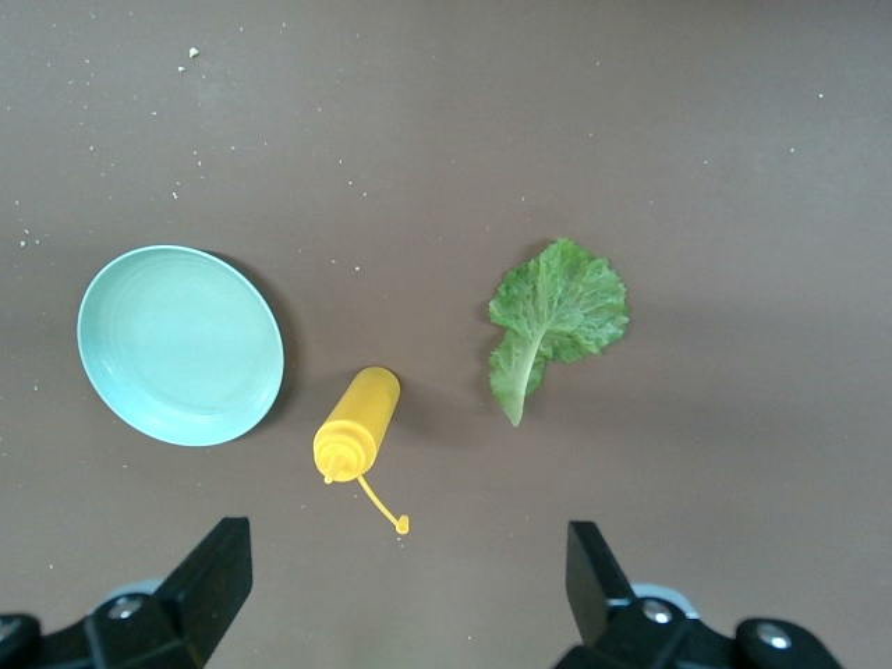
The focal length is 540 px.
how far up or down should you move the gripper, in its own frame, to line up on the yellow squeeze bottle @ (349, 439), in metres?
0.040m down
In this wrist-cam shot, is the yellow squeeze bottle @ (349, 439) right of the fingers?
no
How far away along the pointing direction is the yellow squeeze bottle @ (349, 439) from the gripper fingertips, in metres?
0.223m
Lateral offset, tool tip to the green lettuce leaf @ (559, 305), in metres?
0.112m to the right
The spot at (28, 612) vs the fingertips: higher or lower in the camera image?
lower
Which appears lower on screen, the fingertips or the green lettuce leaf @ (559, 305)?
the fingertips
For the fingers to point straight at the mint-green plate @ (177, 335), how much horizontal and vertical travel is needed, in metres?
0.250m to the left, then 0.020m up
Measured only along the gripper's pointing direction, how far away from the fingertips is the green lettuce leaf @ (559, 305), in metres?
0.327m
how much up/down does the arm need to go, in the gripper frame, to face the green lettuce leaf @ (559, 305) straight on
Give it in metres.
0.050m up
